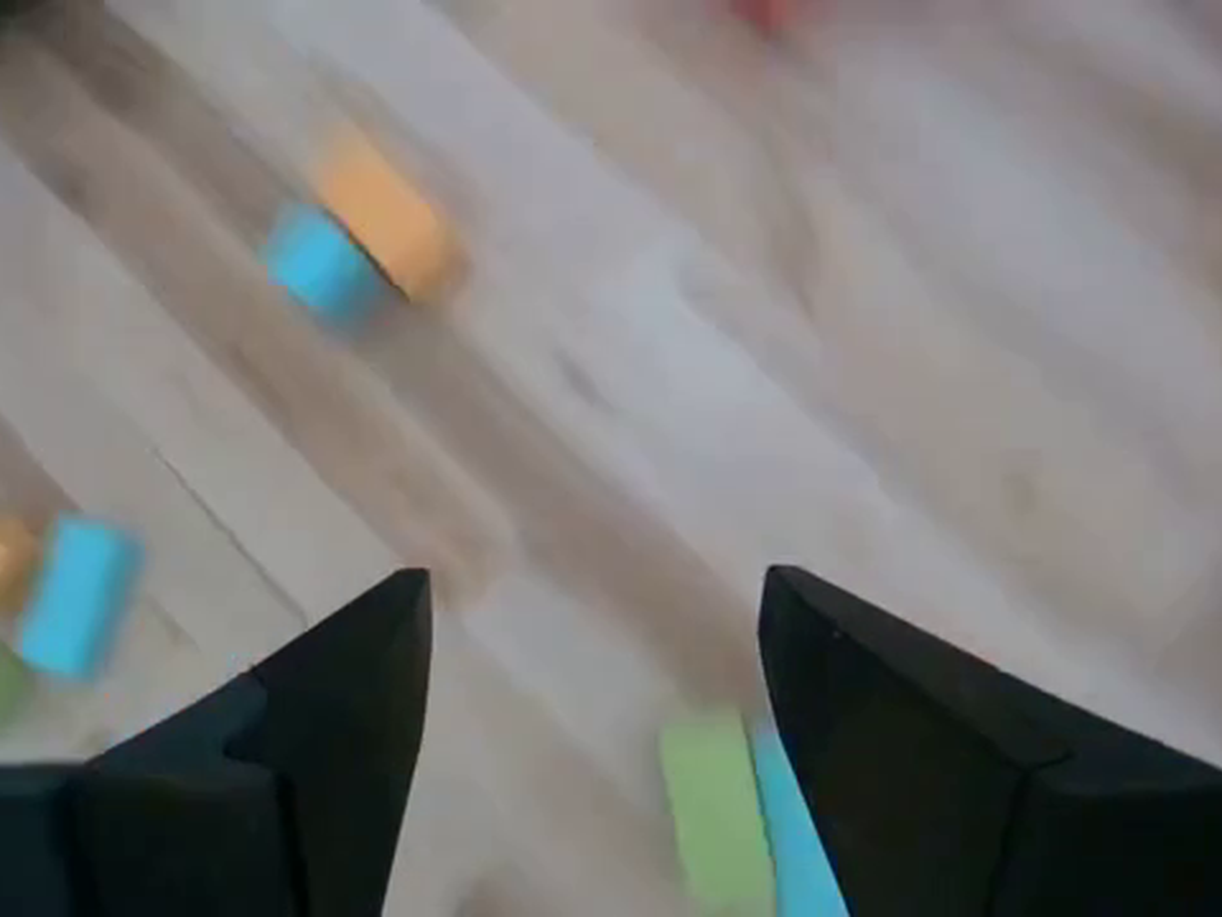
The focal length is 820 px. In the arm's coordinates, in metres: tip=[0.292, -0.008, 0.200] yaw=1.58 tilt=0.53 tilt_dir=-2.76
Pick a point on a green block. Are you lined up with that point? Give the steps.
Green block: at (711, 790)
Spot straight below the gripper: (666, 586)
Offset right in the picture ≈ 0.015 m
Offset up in the picture ≈ -0.068 m
Picture right, in the arm's axes = (cos(yaw), sin(yaw)) = (cos(1.58), sin(1.58)) = (-0.009, 1.000)
Picture up, in the arm's axes = (-sin(yaw), cos(yaw)) = (-1.000, -0.009)
Move = offset right × picture right + offset up × picture up = 0.015 × (-0.009, 1.000) + (-0.068) × (-1.000, -0.009) = (0.068, 0.016) m
Target = tip + move = (0.292, -0.008) + (0.068, 0.016) = (0.360, 0.008) m
Distance to move = √(0.068² + 0.016²) = 0.070 m
Lined up (within 0.02 m)? 0.070 ≥ 0.02, so no
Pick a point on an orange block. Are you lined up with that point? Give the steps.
Orange block: at (372, 199)
Spot straight below the gripper: (666, 586)
Offset right in the picture ≈ -0.107 m
Offset up in the picture ≈ 0.147 m
Picture right, in the arm's axes = (cos(yaw), sin(yaw)) = (cos(1.58), sin(1.58)) = (-0.009, 1.000)
Picture up, in the arm's axes = (-sin(yaw), cos(yaw)) = (-1.000, -0.009)
Move = offset right × picture right + offset up × picture up = -0.107 × (-0.009, 1.000) + 0.147 × (-1.000, -0.009) = (-0.146, -0.108) m
Target = tip + move = (0.292, -0.008) + (-0.146, -0.108) = (0.146, -0.116) m
Distance to move = √((-0.146)² + (-0.108)²) = 0.182 m
Lined up (within 0.02 m)? 0.182 ≥ 0.02, so no
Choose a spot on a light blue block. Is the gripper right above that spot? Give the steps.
Light blue block: at (95, 556)
Spot straight below the gripper: (666, 586)
Offset right in the picture ≈ -0.228 m
Offset up in the picture ≈ 0.011 m
Picture right, in the arm's axes = (cos(yaw), sin(yaw)) = (cos(1.58), sin(1.58)) = (-0.009, 1.000)
Picture up, in the arm's axes = (-sin(yaw), cos(yaw)) = (-1.000, -0.009)
Move = offset right × picture right + offset up × picture up = -0.228 × (-0.009, 1.000) + 0.011 × (-1.000, -0.009) = (-0.009, -0.228) m
Target = tip + move = (0.292, -0.008) + (-0.009, -0.228) = (0.283, -0.236) m
Distance to move = √((-0.009)² + (-0.228)²) = 0.228 m
Lined up (within 0.02 m)? 0.228 ≥ 0.02, so no
